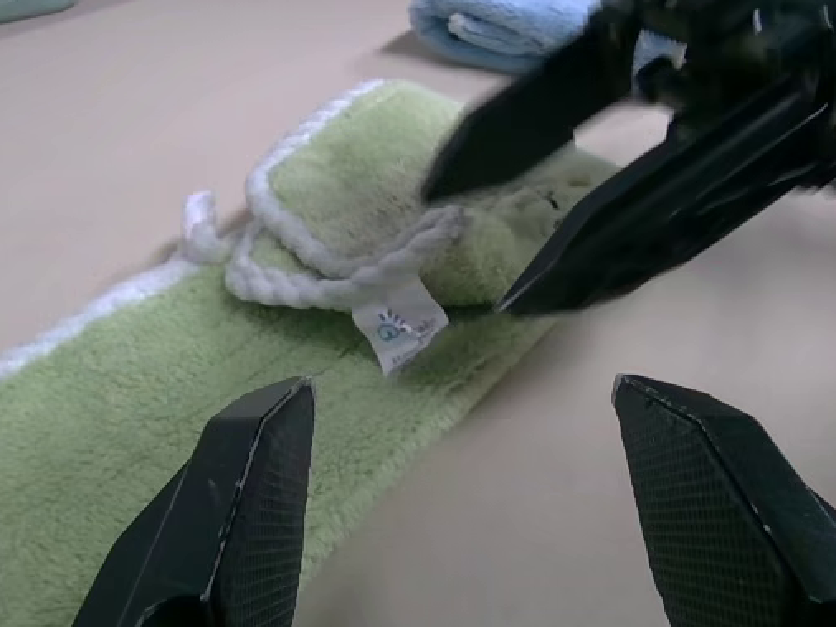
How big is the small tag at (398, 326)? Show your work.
Actual span ~ 2.3 cm
Opposite edges: (371, 342), (438, 303)
Apparent span = sqrt((438 - 371)**2 + (342 - 303)**2) = 78 px
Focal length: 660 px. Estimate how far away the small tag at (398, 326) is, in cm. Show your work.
Depth = focal length * actual span / apparent span = 660 * 2.3 / 78 = 19.5 cm
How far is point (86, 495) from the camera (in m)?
0.157
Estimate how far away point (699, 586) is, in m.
0.077
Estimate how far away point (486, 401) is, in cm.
18.2
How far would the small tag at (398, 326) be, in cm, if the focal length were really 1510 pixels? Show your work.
Depth = focal length * actual span / apparent span = 1510 * 2.3 / 78 = 44.5 cm
